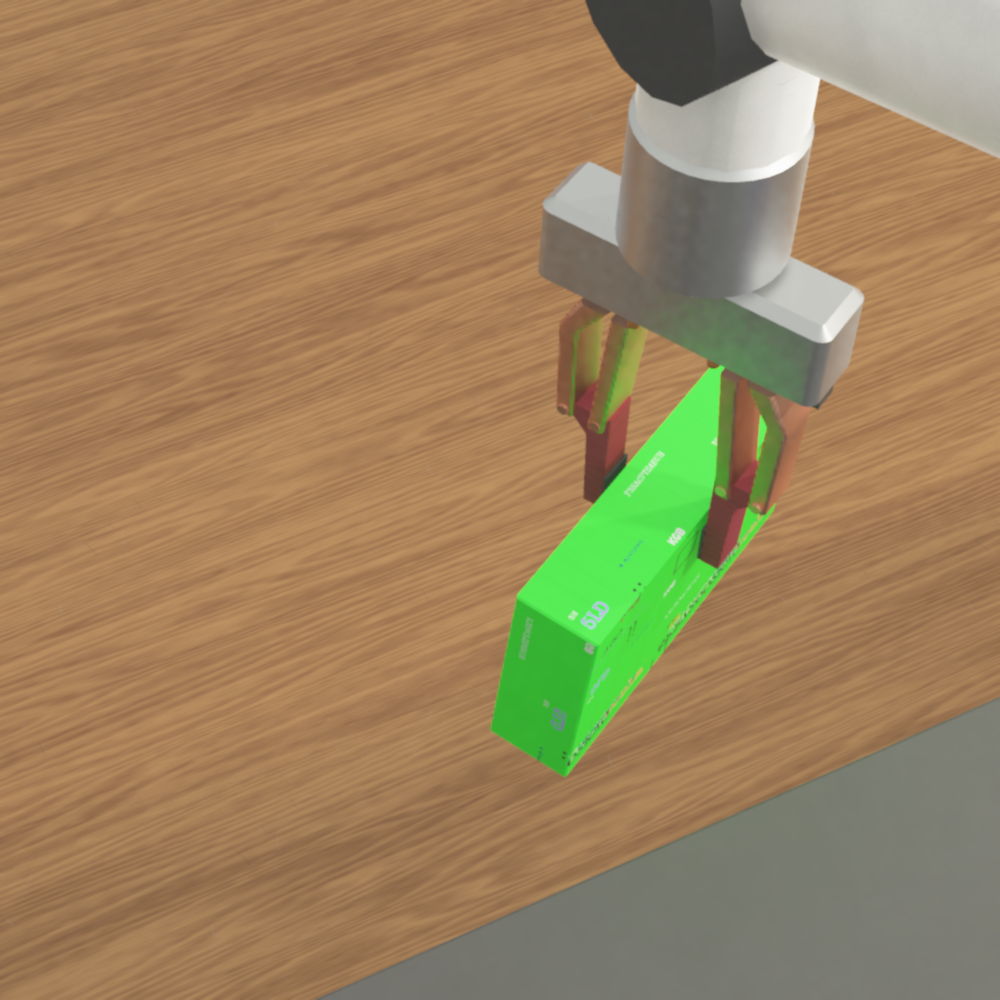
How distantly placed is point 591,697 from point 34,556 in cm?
143.8

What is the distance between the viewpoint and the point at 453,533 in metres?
2.306

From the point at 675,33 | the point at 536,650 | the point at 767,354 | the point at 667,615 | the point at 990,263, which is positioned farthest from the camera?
the point at 990,263

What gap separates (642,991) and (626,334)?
0.875ft

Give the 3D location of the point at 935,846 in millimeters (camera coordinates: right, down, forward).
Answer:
(181, 144, 1005)

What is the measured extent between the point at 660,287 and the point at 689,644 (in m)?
1.382

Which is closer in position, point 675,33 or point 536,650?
point 675,33

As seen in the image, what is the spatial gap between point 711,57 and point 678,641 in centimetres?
152.5

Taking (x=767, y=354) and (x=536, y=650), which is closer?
(x=767, y=354)

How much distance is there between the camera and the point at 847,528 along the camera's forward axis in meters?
2.305

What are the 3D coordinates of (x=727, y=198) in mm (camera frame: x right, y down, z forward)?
(75, -100, 798)

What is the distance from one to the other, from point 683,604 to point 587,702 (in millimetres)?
86

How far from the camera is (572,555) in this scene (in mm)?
923

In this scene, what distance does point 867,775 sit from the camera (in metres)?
1.027

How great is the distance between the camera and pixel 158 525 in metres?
2.316

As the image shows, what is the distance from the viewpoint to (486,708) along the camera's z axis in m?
2.178

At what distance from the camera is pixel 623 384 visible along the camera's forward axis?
3.053ft

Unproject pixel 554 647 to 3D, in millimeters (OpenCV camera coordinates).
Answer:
(21, 56, 916)

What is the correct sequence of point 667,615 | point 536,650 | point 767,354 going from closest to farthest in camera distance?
point 767,354 → point 536,650 → point 667,615

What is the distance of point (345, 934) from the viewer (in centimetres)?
203.4

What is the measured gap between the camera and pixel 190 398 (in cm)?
241.8

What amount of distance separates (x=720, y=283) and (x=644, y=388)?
1595 mm
